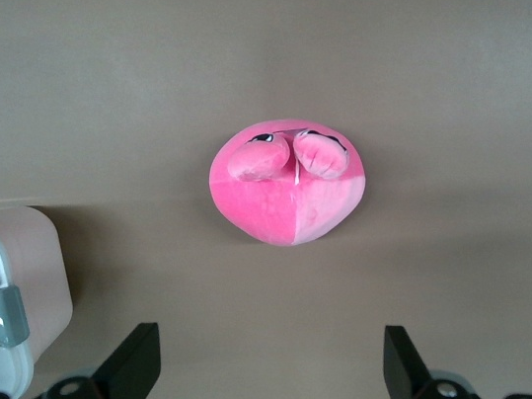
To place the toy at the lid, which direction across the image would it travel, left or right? left
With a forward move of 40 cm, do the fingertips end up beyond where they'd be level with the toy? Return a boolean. True
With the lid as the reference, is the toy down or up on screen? up
